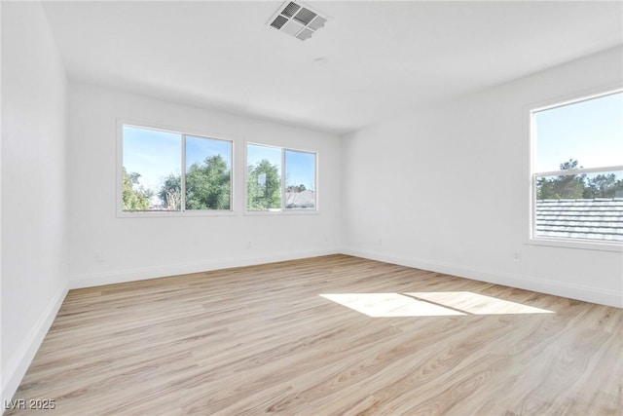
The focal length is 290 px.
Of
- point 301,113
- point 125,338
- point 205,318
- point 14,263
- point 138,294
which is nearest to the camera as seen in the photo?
point 14,263

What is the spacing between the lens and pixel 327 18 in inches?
95.9

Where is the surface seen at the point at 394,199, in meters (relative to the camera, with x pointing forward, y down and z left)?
(5.26, -0.16, -1.53)

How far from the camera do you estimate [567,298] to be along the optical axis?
3168 mm

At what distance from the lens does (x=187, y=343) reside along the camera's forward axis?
219 cm

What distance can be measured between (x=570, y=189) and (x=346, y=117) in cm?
333

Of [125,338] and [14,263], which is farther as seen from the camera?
[125,338]

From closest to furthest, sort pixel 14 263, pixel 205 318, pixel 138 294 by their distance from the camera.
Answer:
1. pixel 14 263
2. pixel 205 318
3. pixel 138 294

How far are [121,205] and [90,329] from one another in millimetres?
2047

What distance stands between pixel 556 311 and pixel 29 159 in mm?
4624

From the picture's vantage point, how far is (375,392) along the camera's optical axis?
5.29ft

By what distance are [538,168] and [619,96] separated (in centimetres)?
95

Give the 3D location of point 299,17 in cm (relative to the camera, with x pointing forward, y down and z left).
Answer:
(243, -162, 10)

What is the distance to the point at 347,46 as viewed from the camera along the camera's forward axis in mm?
2871

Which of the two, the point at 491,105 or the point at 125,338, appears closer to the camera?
the point at 125,338

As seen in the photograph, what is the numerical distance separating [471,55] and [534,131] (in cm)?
139

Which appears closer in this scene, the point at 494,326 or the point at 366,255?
the point at 494,326

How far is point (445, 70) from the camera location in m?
3.39

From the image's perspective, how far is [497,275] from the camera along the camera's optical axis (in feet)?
12.5

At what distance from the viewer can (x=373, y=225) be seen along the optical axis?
5.68m

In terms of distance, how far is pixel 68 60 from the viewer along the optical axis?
10.2 feet

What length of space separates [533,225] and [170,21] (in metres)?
4.52

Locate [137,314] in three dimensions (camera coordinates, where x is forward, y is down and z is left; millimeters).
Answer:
(2781, 1033, 1692)
